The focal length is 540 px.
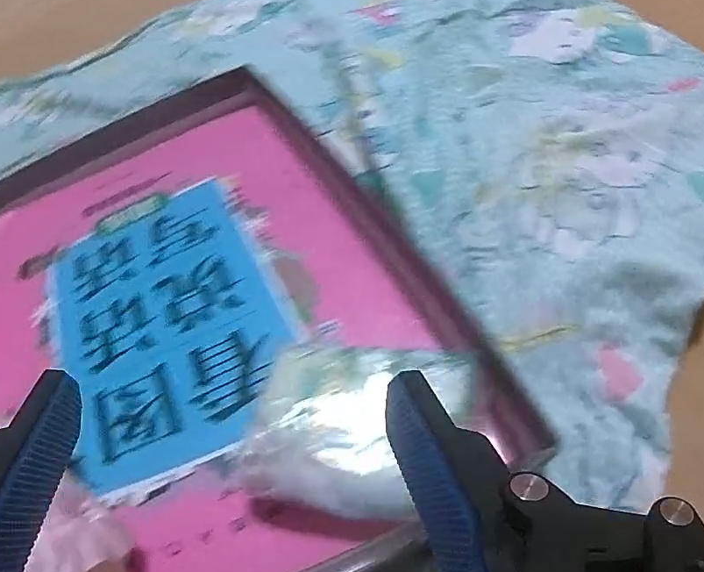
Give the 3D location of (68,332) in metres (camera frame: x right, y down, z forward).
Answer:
(-0.143, 0.026, 0.249)

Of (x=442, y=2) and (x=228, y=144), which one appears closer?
(x=228, y=144)

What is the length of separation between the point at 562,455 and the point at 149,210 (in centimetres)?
25.4

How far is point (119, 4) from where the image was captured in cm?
60.2

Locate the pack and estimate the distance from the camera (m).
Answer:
(336,426), 0.172 m

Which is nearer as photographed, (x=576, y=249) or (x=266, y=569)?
(x=266, y=569)

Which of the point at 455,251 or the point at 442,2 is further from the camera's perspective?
the point at 442,2

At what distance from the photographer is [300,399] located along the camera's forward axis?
180 millimetres

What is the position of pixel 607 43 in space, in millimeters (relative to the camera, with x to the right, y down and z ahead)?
(184, -157, 318)

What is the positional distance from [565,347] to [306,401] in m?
0.105

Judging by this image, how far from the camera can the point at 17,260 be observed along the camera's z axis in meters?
0.291

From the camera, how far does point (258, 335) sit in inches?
9.19

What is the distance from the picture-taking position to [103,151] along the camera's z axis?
1.077 ft

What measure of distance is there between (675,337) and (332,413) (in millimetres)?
143

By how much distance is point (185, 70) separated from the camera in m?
0.426

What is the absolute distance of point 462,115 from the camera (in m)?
0.305

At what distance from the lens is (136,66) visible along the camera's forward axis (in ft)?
1.506

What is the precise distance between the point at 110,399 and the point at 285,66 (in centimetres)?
28.8
